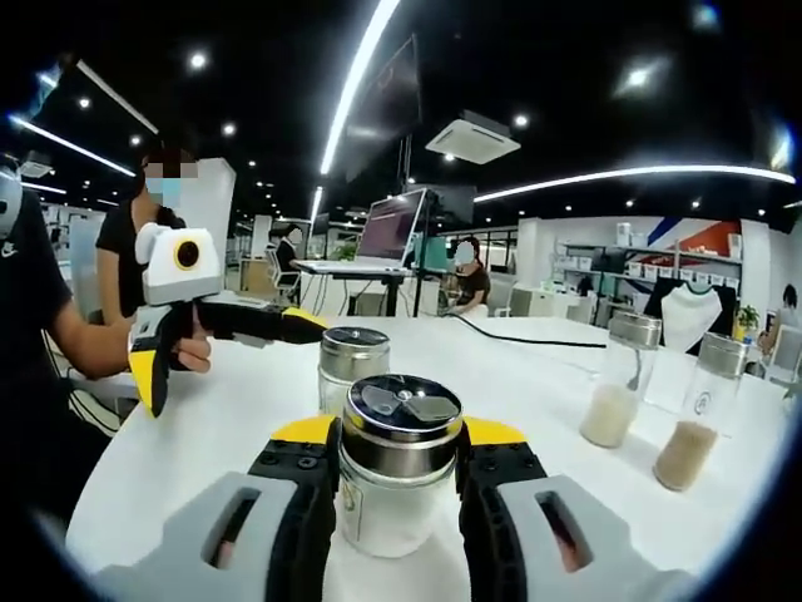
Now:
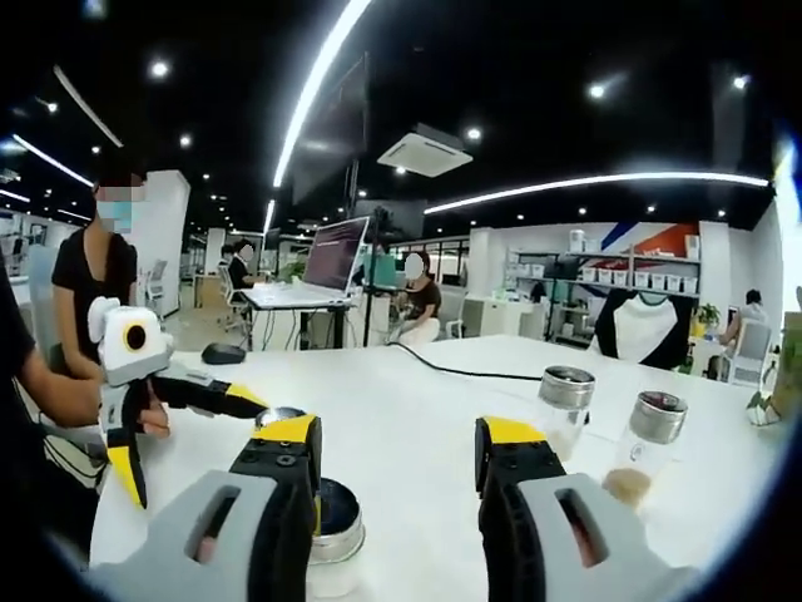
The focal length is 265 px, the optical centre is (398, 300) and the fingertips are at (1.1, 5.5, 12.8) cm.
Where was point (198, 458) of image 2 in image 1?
[237, 398]
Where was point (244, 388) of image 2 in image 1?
[303, 313]
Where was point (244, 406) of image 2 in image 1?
[304, 329]
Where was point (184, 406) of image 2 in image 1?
[232, 337]
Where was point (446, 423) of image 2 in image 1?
[503, 382]
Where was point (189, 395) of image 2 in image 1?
[239, 321]
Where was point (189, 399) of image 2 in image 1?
[239, 326]
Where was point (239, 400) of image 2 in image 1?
[298, 321]
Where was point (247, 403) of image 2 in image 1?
[307, 324]
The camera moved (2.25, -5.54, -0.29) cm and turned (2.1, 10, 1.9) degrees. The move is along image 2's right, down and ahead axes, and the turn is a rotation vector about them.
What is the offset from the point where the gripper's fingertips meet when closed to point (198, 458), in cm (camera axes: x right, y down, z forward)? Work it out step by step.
In image 1: (237, 398)
Lens distortion: too large to triangulate
Depth by eye ≈ 17.4 cm
Right of the camera ≈ -20.3 cm
Down from the camera ≈ 16.0 cm
Offset = (right, down, depth) − fingertips = (-20.3, 16.0, 17.4) − (1.1, 5.5, 12.8) = (-21.4, 10.5, 4.6) cm
Between the fingers? no
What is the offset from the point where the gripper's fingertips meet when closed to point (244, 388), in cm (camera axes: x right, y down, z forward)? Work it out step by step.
In image 1: (303, 313)
Lens distortion: too large to triangulate
Depth by eye ≈ 20.7 cm
Right of the camera ≈ -14.3 cm
Down from the camera ≈ 8.1 cm
Offset = (right, down, depth) − fingertips = (-14.3, 8.1, 20.7) − (1.1, 5.5, 12.8) = (-15.4, 2.6, 7.9) cm
Between the fingers? no
